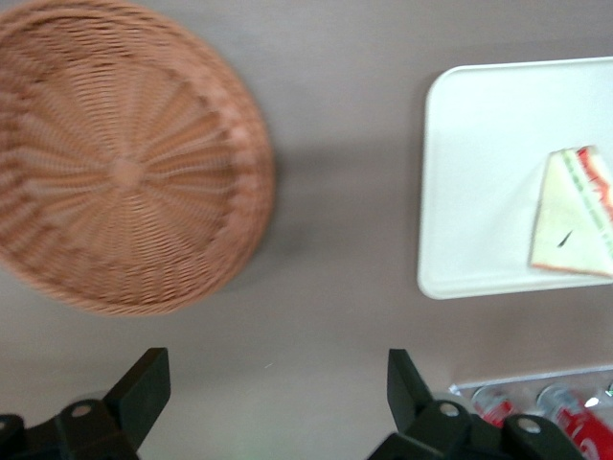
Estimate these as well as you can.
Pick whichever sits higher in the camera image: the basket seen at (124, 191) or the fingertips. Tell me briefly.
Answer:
In the camera image, the basket seen at (124, 191) appears higher than the fingertips.
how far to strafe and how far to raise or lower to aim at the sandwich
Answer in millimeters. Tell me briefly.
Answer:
329 mm right and 16 mm up.
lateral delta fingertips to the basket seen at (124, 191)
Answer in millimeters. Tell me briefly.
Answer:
183 mm left.
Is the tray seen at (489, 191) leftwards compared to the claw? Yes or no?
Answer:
No
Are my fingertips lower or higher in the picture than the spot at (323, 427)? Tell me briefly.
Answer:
The fingertips are higher in the picture.
